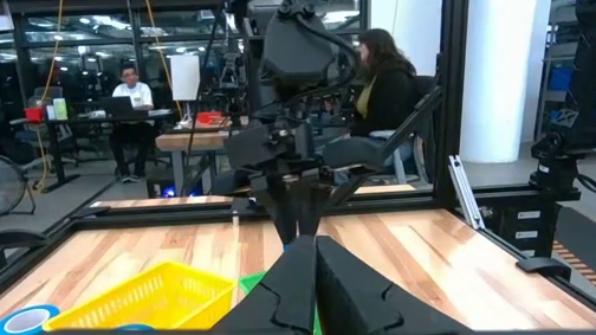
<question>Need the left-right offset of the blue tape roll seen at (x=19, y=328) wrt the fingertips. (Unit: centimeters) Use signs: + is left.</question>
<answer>28.5</answer>
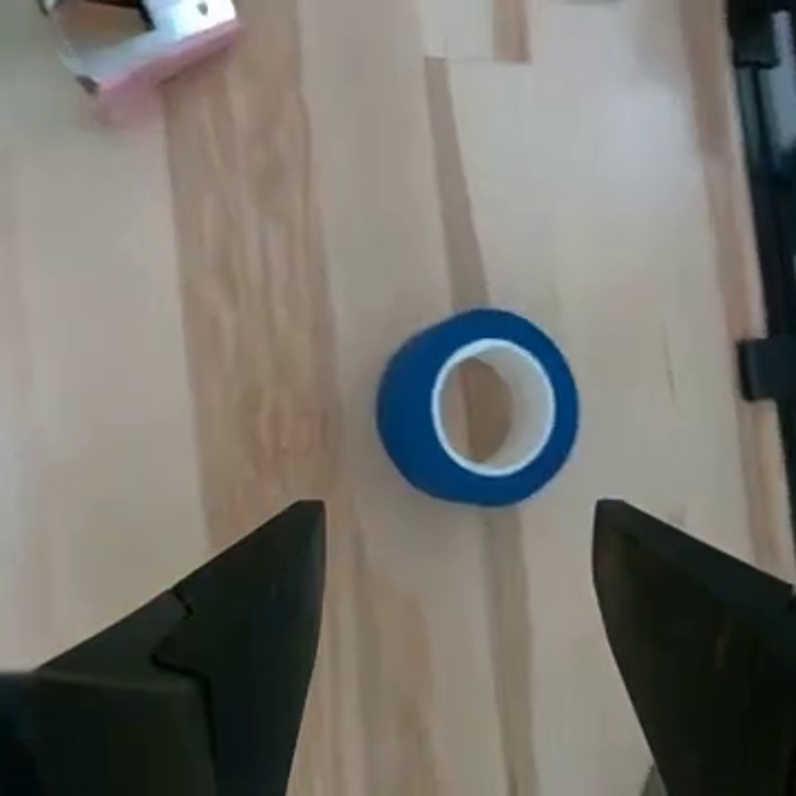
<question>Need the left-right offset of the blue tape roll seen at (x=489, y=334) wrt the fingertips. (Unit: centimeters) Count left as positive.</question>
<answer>-1.8</answer>
